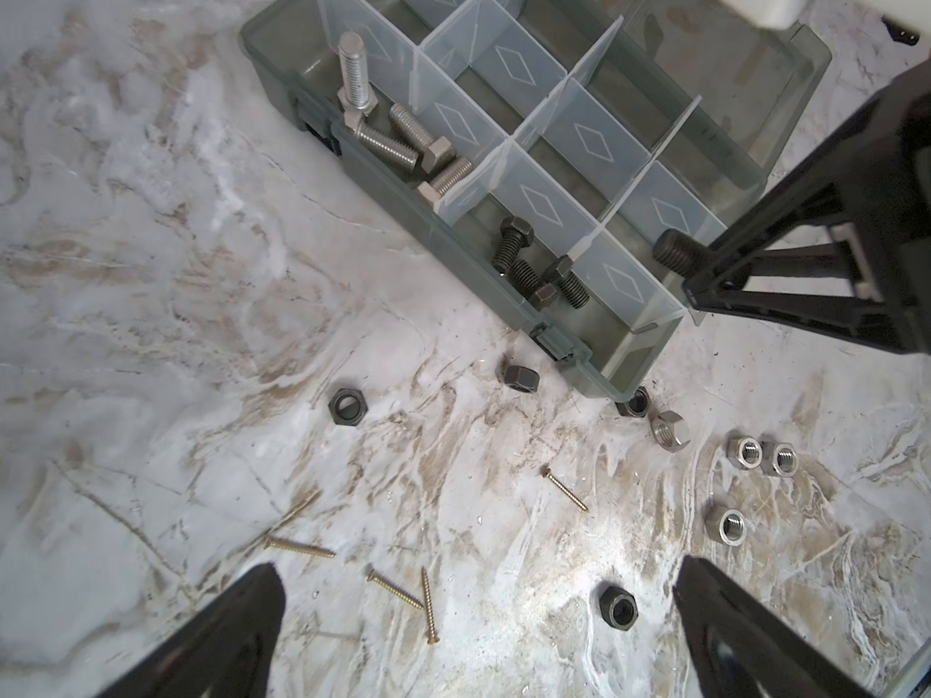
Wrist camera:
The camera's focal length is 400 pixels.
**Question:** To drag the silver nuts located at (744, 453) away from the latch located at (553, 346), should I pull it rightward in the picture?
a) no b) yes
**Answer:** b

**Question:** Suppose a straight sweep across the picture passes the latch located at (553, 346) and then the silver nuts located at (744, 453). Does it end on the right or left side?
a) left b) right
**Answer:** b

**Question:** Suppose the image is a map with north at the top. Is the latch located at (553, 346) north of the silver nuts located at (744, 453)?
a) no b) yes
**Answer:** b

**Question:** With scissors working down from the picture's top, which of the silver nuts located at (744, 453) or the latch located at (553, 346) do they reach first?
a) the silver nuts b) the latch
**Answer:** b

